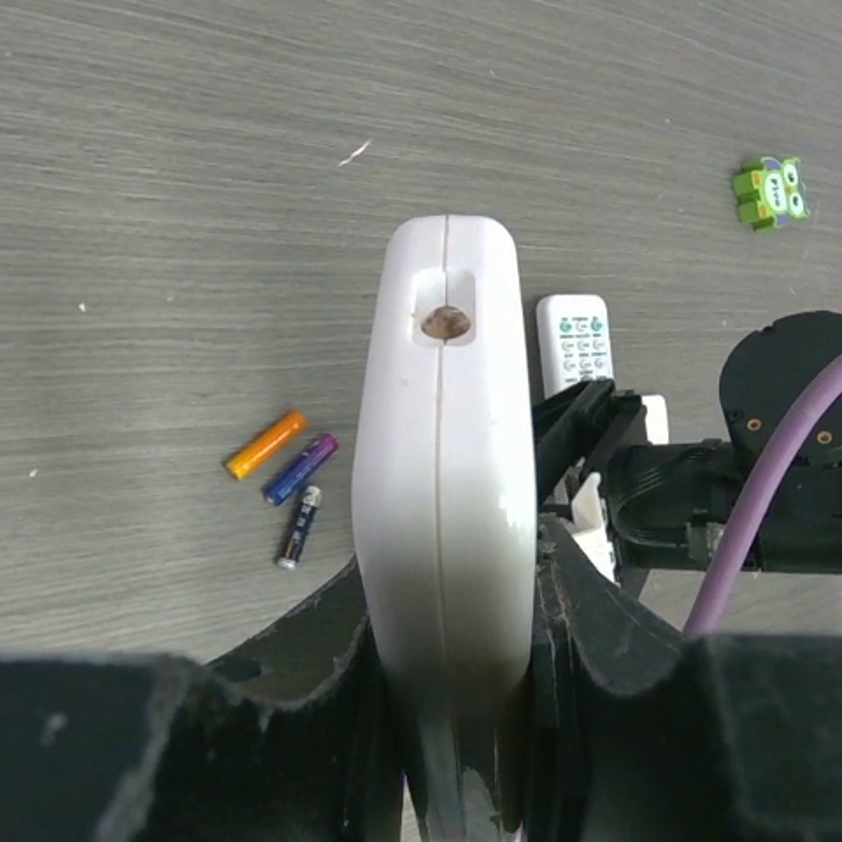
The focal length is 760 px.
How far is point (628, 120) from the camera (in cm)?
52.4
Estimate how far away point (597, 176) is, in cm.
50.4
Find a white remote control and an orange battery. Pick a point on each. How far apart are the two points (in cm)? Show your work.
White remote control: at (569, 314), depth ≈ 45.6 cm
Orange battery: at (258, 451), depth ≈ 35.7 cm
Offset in the image plane ≈ 17.5 cm
Depth offset = 45.6 - 35.7 = 9.9 cm
Total distance = √(offset in the image plane² + depth offset²) = √(17.5² + 9.9²) = 20.1 cm
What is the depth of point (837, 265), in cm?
66.9
